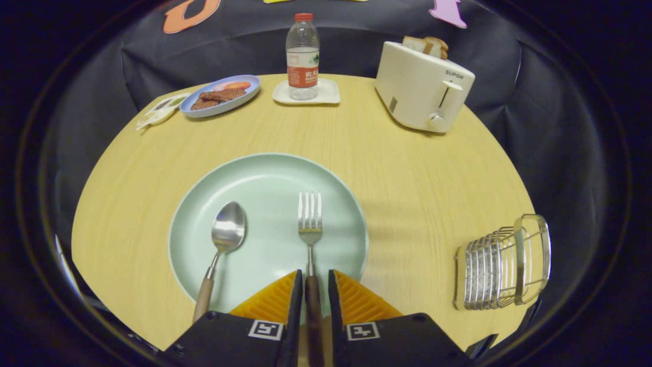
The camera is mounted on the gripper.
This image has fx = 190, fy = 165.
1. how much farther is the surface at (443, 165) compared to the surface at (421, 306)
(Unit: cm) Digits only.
13.2
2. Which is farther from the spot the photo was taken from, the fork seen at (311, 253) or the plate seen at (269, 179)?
plate
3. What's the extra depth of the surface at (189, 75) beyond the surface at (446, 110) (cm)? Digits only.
21.0
